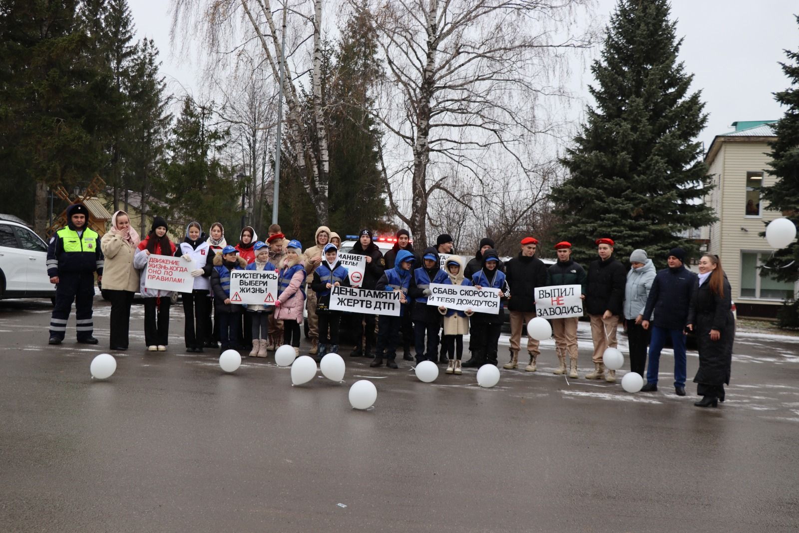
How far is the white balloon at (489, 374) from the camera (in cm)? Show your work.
Edges: (488, 363), (488, 388)
True size ≈ 33.1 cm
Size in the image = 388 − 363 = 25 px
Focal length ≈ 730 px
Distance = focal length × true size / size in the image = 730 × 33.1 / 25 = 966.5 cm
